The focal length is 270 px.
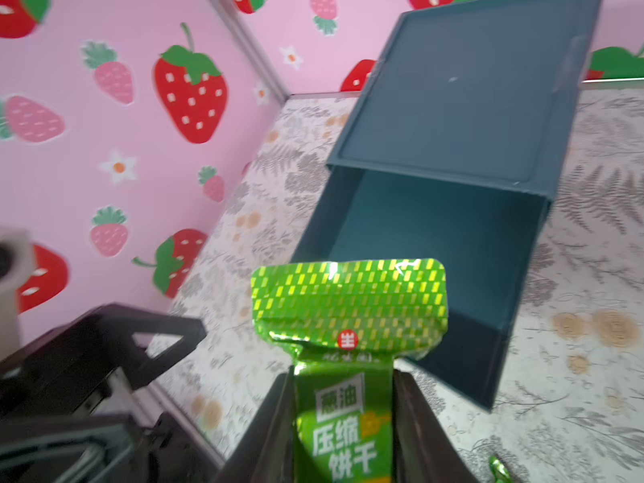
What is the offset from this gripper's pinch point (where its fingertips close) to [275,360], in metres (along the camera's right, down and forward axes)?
(-0.085, 0.137, 0.373)

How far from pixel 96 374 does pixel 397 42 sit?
38.6 cm

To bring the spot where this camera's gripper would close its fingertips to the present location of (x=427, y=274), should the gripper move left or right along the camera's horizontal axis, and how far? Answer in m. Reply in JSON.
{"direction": "right", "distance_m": 0.029}

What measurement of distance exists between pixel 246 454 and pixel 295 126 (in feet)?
2.41

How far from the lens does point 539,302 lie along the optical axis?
0.32 metres

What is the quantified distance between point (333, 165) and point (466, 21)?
0.629 ft

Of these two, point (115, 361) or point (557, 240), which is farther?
point (557, 240)

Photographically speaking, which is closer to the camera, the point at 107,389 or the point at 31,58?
the point at 107,389

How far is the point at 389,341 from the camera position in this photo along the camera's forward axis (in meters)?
0.09

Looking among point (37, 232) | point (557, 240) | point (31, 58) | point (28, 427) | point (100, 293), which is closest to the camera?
point (28, 427)

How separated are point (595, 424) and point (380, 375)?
1.134 ft

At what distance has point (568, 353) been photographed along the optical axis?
29.0 cm

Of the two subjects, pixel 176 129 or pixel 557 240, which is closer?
pixel 557 240

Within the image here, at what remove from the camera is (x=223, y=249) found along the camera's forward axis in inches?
25.54

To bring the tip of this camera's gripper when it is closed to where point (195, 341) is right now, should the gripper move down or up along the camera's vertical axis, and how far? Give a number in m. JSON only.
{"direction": "down", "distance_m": 0.025}

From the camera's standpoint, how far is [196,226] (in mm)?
721

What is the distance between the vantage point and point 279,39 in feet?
2.16

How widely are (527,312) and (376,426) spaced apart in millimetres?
346

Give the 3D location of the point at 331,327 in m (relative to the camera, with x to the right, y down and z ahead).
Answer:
(0.003, 0.025, 0.085)

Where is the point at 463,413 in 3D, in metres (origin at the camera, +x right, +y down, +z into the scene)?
(0.171, 0.191, 0.317)

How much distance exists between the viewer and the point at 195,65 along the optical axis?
0.64 m

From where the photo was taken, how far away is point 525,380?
0.30m

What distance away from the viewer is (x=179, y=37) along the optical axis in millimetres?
597

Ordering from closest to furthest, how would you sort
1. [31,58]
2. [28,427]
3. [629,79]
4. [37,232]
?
[28,427]
[629,79]
[31,58]
[37,232]

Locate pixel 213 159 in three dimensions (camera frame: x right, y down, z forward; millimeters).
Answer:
(-275, -196, 716)

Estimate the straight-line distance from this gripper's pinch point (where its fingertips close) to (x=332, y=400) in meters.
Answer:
0.01

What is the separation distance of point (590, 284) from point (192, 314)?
0.68 m
